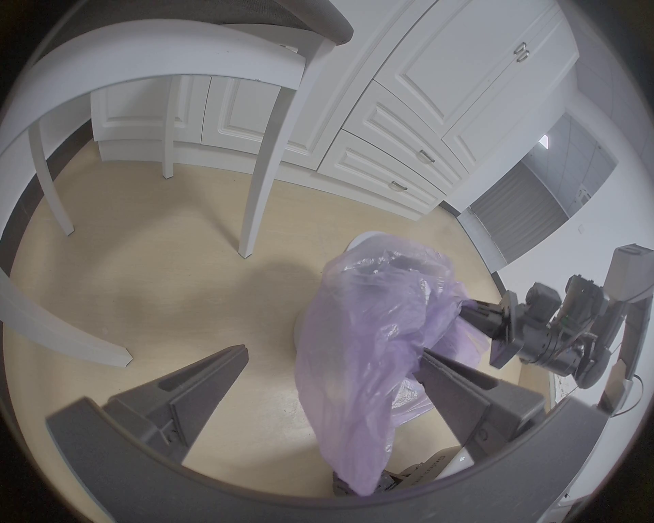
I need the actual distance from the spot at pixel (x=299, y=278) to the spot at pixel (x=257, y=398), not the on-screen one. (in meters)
0.281
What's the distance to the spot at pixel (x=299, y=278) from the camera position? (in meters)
0.438
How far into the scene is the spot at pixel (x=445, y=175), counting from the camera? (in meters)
0.737
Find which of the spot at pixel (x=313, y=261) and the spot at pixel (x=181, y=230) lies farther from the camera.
spot at pixel (x=313, y=261)
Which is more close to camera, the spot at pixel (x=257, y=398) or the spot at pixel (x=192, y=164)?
spot at pixel (x=257, y=398)
